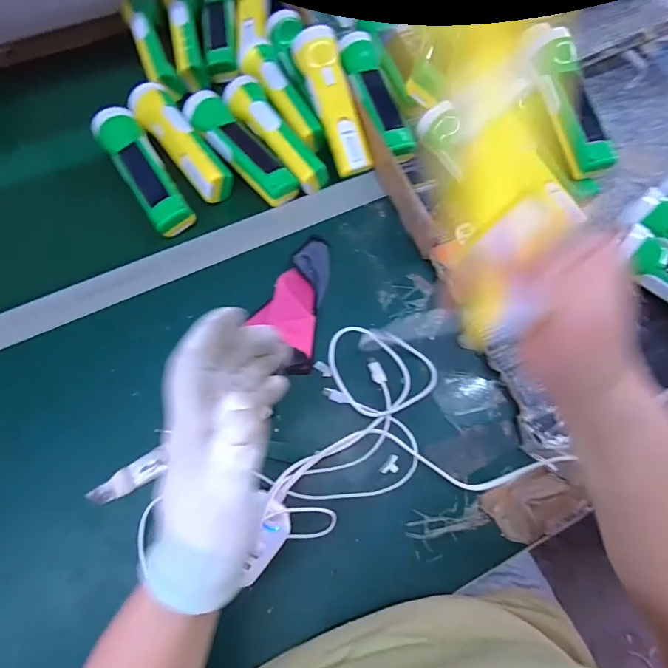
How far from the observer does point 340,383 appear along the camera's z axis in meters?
0.417

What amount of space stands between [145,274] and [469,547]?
0.436m

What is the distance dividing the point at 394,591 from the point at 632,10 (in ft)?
2.766

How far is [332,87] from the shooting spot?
0.490m

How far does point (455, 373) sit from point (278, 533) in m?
0.229

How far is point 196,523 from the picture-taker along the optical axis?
0.660 ft

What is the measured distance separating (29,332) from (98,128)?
0.252 m

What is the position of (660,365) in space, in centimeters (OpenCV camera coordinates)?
(34.1, 3.3, 43.5)

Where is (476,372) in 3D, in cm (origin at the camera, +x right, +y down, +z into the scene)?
(14.7, 4.0, 42.9)

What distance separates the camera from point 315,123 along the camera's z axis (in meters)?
0.508

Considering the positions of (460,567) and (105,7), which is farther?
(105,7)

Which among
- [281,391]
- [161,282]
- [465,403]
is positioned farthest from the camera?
[161,282]

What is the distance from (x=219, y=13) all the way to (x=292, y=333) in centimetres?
50.2

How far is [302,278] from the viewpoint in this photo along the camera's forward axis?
0.450 meters

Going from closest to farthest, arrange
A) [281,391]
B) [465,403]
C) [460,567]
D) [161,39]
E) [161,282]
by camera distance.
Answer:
[281,391]
[460,567]
[465,403]
[161,282]
[161,39]

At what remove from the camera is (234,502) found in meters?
0.200

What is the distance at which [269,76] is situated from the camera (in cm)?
53.1

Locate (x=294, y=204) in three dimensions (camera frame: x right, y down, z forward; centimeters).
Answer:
(-4.8, -15.7, 50.5)

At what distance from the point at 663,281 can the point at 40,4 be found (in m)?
0.850

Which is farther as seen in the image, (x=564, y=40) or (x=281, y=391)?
(x=564, y=40)

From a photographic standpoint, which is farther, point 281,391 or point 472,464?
point 472,464

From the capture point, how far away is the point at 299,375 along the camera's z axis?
0.423 m

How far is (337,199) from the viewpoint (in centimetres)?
51.0
